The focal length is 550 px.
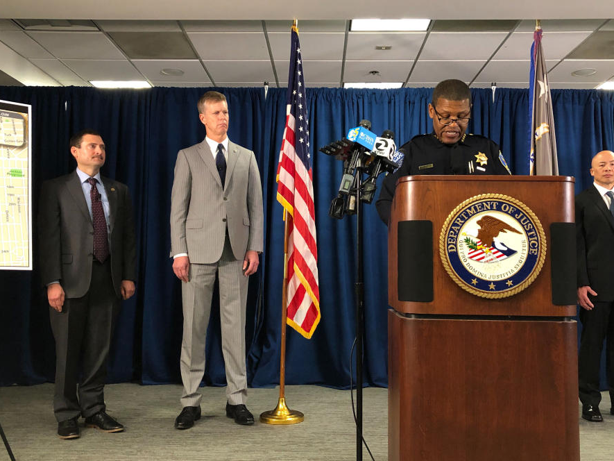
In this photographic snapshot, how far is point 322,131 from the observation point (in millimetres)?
5042

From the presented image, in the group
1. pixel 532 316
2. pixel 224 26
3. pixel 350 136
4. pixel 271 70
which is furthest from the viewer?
pixel 271 70

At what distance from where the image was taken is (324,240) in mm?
4917

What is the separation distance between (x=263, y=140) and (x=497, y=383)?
3.92m

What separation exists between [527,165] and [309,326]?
261 cm

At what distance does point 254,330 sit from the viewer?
4791 millimetres

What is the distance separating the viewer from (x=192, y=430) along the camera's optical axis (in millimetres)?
3181

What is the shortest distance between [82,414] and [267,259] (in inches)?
82.5

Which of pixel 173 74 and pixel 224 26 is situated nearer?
pixel 224 26

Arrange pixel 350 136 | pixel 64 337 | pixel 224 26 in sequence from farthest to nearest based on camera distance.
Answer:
pixel 224 26, pixel 64 337, pixel 350 136

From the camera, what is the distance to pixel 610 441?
3.07 meters

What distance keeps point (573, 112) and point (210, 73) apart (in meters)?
3.32

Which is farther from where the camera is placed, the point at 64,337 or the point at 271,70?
the point at 271,70

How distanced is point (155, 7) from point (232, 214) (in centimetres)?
142

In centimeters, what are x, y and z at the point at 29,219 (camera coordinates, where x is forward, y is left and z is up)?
(253, 127, 5)

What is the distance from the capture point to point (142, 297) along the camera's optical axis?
4889 millimetres

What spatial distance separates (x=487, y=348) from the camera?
142 cm

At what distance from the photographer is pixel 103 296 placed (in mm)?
3267

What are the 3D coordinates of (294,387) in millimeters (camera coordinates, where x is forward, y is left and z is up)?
(4598, 104, -1308)

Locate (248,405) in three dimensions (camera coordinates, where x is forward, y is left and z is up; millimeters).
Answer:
(3916, 418, -1237)

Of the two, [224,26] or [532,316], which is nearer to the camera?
[532,316]

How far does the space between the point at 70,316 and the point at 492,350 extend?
2490mm

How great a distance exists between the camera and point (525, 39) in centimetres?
406
